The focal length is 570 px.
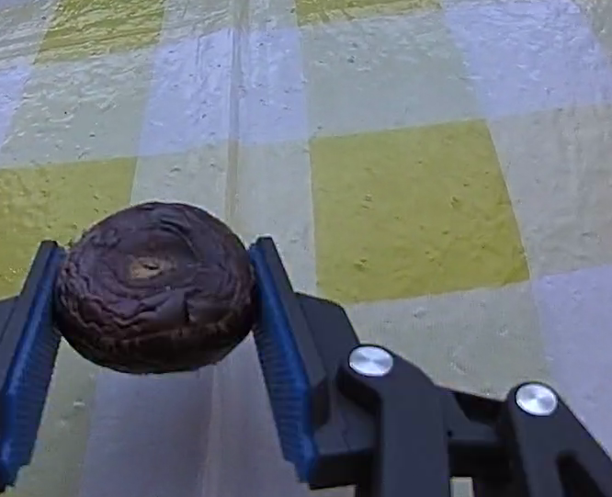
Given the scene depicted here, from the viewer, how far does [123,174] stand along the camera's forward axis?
0.573ft

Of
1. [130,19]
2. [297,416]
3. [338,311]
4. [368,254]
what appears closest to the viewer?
[297,416]

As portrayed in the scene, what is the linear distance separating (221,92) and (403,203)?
0.076 m

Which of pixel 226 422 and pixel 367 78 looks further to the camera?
pixel 367 78

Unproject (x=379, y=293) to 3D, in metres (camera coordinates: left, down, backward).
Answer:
(-0.019, 0.012, -0.147)

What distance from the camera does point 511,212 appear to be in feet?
0.508

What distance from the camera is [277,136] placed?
177mm

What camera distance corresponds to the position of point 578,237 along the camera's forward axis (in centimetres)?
14.8

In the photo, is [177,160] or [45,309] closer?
[45,309]

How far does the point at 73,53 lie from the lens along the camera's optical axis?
8.32 inches

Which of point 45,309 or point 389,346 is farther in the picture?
point 389,346

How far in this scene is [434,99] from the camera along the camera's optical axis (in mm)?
178

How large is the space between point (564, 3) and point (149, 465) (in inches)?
8.41

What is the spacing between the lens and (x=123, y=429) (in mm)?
132

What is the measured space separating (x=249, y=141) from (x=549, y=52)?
0.371 feet

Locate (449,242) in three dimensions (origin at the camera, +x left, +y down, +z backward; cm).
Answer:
(-3.9, 0.0, -15.3)

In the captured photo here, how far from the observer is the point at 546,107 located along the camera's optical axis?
17.2cm

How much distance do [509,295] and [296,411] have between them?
80 mm

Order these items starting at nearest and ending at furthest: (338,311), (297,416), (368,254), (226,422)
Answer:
(297,416)
(338,311)
(226,422)
(368,254)

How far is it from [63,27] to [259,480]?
207 millimetres

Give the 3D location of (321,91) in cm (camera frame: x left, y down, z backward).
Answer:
(-0.6, -5.2, -18.5)

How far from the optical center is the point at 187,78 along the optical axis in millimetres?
195

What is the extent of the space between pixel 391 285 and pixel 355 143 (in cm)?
4.9
